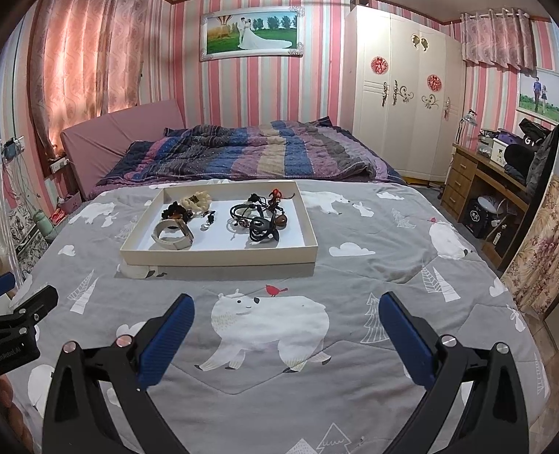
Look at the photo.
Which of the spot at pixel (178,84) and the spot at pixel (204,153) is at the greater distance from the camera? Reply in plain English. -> The spot at pixel (178,84) is more distant.
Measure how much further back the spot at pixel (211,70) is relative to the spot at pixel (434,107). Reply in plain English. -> Around 0.39 metres, I think.
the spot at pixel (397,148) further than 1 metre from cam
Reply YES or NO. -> YES.
